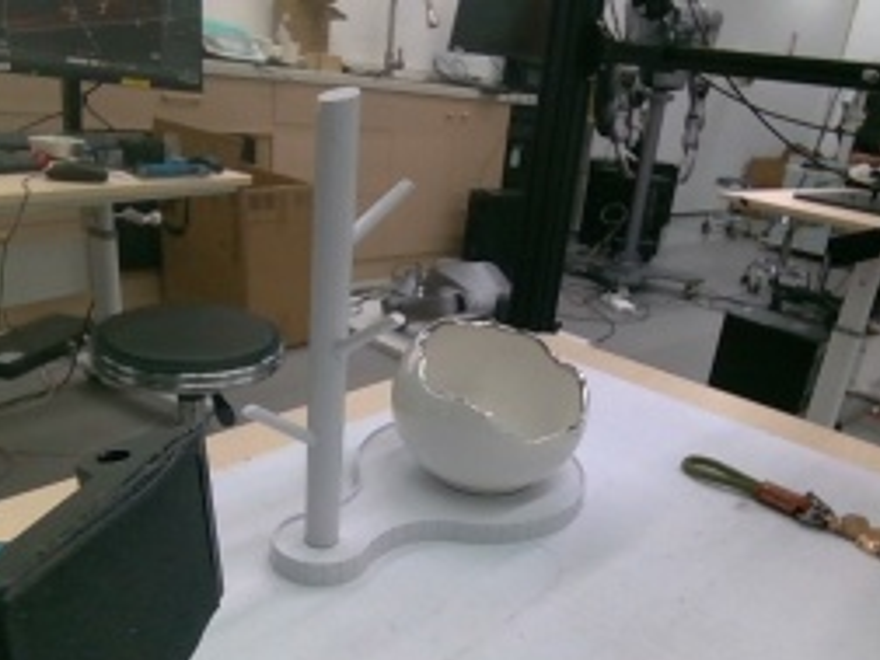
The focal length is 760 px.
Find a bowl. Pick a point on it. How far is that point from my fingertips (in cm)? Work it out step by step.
Where the fingertips would meet: pixel (554, 469), depth ≈ 11.4 cm
Bowl: pixel (448, 406), depth ≈ 47.8 cm
Forward = object depth - fingertip depth = 47.8 - 11.4 = 36.4 cm
Right of the fingertips ≈ -3.5 cm
Down from the fingertips ≈ -1.5 cm
Straight-line distance = sqrt(forward^2 + right^2 + down^2) = sqrt(36.4^2 + (-3.5)^2 + (-1.5)^2) = 36.6 cm
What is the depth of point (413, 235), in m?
3.529
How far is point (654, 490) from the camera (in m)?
0.596
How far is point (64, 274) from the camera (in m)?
1.979
